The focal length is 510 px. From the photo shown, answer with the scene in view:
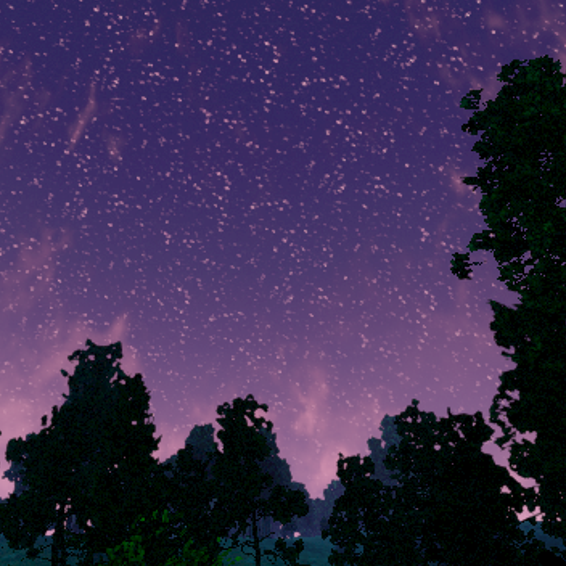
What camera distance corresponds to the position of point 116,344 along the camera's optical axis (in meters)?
70.3

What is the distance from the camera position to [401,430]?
59.0 meters

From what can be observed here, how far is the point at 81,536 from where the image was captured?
1788 inches

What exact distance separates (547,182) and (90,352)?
56.3m

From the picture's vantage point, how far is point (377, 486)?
51.8 metres

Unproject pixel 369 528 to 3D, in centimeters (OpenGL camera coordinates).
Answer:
(809, -2398, -4926)

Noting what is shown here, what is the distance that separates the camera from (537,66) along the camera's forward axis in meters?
52.4

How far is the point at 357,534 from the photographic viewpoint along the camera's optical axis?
49.0m

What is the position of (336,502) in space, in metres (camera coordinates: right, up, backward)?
(5.23, -22.50, -51.40)

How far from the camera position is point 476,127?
178 ft

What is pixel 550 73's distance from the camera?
51.6m

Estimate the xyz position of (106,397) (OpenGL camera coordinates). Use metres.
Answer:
(-23.45, -15.43, -64.22)

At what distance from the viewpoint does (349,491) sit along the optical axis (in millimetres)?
51574
